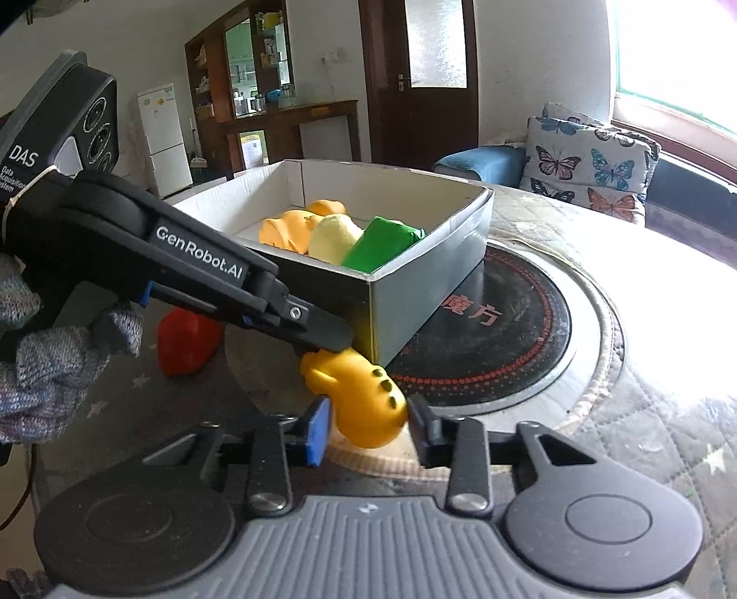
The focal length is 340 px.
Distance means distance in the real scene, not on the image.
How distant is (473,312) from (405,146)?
2422mm

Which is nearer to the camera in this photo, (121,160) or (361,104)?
(361,104)

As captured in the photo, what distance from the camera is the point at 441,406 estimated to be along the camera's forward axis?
19.0cm

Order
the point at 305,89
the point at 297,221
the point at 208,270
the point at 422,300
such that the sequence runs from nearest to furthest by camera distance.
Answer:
the point at 208,270
the point at 422,300
the point at 297,221
the point at 305,89

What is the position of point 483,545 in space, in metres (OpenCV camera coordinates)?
(0.018, 0.035, 0.043)

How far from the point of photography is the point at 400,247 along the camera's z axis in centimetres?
20.3

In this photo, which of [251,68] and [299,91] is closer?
[299,91]

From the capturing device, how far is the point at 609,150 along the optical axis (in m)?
1.06

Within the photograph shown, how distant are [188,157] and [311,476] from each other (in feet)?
15.43

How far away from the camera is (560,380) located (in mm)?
193

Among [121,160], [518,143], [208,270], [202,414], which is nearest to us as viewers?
[208,270]

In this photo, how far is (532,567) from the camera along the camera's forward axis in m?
0.04

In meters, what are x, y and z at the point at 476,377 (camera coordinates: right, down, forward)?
(0.068, 0.036, 0.205)

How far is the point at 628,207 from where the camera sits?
105.4 centimetres

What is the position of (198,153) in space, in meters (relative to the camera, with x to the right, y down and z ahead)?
(-2.232, -2.191, 3.739)

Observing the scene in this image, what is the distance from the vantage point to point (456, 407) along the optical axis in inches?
7.40

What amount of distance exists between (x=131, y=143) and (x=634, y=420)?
4745mm

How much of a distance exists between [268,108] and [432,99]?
1.30 meters

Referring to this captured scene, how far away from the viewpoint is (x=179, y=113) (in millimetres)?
3379

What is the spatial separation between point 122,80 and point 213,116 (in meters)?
1.41

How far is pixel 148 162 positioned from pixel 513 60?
12.698ft

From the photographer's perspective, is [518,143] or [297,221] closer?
[297,221]

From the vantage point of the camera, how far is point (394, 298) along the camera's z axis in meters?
0.19
